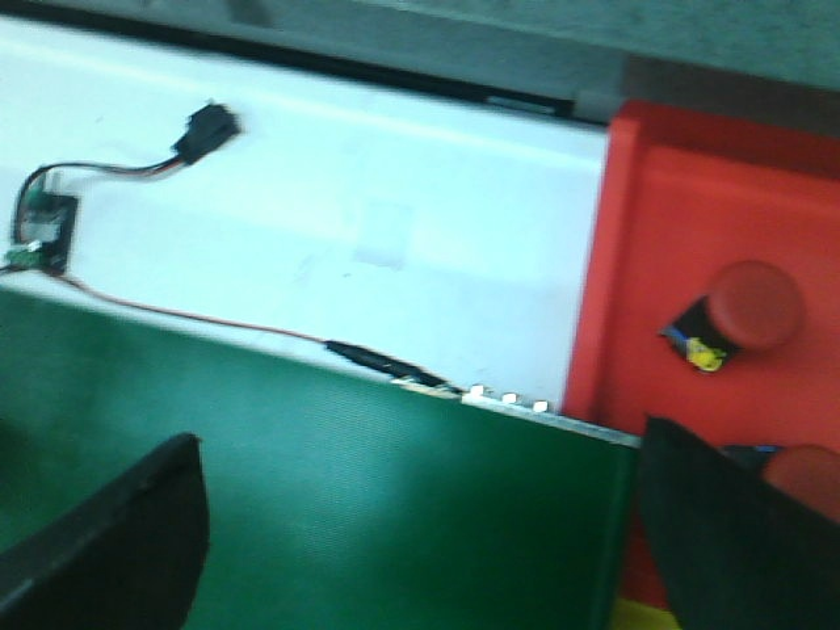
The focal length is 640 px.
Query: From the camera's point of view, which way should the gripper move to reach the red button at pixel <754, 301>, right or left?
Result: right
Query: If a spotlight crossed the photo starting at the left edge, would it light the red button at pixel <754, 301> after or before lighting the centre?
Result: after
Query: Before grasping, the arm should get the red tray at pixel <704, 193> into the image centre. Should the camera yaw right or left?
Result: right
